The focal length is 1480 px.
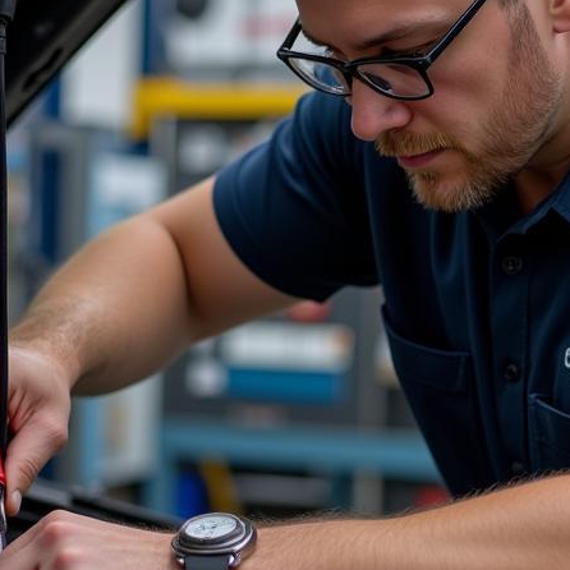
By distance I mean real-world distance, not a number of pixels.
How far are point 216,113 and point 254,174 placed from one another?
4.76 m

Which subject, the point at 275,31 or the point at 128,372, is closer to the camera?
the point at 128,372

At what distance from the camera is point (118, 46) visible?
1132 cm

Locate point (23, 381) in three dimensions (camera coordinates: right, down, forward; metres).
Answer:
(-0.26, 0.10, 1.49)

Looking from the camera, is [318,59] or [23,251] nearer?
[318,59]

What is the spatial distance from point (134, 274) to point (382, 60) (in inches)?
23.3

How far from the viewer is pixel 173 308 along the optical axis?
184 cm

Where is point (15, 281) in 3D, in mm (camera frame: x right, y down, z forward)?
(-1053, -11, 5855)

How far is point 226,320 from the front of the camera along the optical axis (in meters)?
1.90

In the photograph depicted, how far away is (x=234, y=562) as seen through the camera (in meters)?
1.12

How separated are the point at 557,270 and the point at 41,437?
529 millimetres

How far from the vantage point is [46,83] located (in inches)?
71.7

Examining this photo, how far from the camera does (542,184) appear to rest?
1.49m

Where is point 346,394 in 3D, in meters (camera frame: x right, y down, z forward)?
(0.26, 0.46, 6.16)

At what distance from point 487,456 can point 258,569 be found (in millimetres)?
543

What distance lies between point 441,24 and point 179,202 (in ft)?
2.27

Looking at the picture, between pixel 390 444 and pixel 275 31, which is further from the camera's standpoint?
pixel 275 31

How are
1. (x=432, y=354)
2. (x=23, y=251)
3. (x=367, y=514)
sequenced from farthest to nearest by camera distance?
(x=23, y=251), (x=432, y=354), (x=367, y=514)

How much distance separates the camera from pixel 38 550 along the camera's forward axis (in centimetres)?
113

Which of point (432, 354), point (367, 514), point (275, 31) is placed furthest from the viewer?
point (275, 31)

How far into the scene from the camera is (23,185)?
241 inches

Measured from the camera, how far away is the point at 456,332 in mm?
1595

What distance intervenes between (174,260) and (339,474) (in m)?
4.58
